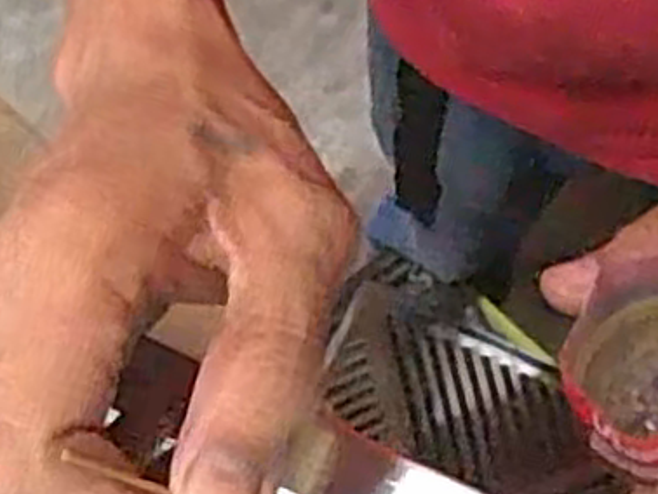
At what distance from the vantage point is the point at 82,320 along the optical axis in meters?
0.221

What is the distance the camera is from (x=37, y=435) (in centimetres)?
21.4

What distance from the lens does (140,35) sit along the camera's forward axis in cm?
28.9

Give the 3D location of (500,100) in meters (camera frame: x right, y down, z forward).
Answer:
(0.083, -0.071, 0.580)

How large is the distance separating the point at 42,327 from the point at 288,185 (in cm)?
5.9

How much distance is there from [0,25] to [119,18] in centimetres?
144.9

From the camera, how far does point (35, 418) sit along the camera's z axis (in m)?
0.214

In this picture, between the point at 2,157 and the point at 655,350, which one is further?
the point at 2,157

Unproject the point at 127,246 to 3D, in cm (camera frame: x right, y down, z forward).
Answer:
(-3.8, 0.0, 22.9)

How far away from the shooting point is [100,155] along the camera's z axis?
0.802ft

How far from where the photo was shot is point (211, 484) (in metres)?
0.222

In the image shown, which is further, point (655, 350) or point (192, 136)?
point (655, 350)

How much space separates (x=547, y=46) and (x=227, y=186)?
10.64 inches

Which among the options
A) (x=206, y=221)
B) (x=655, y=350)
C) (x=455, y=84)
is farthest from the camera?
(x=455, y=84)

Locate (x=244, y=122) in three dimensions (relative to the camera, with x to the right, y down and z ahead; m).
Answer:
(-0.018, -0.027, 0.265)

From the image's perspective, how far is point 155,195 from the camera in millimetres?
238

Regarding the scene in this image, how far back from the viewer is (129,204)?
0.235m

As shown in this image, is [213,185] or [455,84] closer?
[213,185]

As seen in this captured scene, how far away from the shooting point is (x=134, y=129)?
25.1 centimetres

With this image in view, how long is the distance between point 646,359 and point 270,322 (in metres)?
0.127

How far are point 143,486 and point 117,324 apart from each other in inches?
1.17

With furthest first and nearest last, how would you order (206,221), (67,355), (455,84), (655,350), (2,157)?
(2,157) → (455,84) → (655,350) → (206,221) → (67,355)
